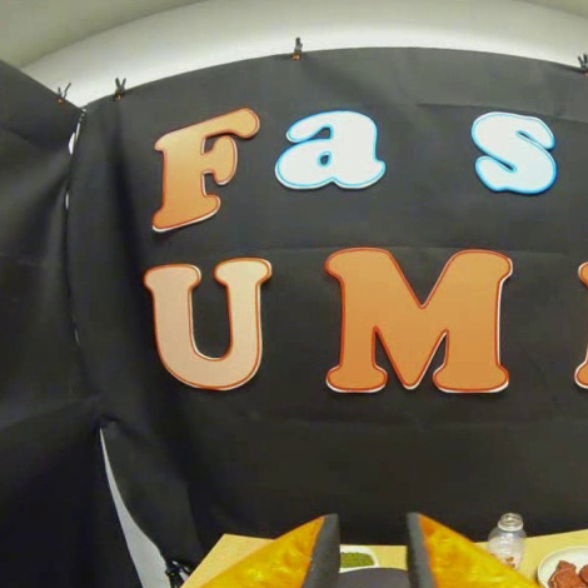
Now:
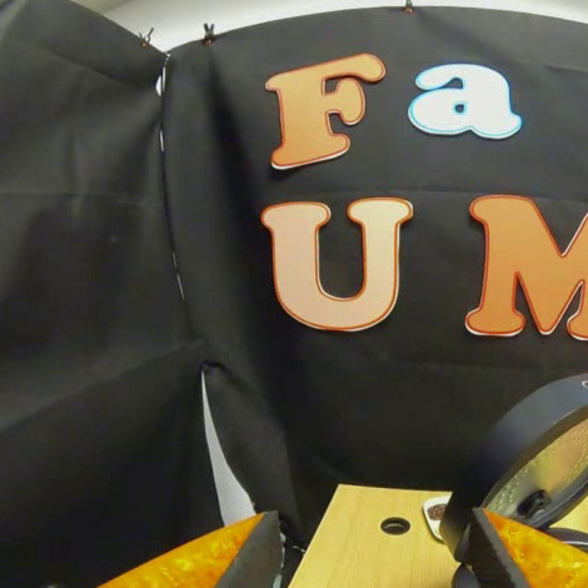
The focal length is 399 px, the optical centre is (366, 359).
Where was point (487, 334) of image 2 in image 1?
[349, 391]
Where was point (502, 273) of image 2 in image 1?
[360, 329]
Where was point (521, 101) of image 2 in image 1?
[387, 146]
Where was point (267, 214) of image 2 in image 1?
[148, 276]
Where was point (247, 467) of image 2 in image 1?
[145, 513]
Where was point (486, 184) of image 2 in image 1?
[346, 237]
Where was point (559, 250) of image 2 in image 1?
[419, 301]
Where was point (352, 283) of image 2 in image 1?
[221, 343]
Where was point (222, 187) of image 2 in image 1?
[117, 246]
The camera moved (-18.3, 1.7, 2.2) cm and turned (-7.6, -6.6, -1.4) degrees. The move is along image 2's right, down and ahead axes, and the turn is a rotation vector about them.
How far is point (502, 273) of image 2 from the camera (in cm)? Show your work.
In image 1: (360, 329)
Lens distortion: too large to triangulate
Depth by eye ≈ 71.5 cm
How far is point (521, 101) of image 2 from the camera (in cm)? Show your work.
In image 1: (387, 146)
Lens distortion: too large to triangulate
Depth by eye ≈ 61.6 cm
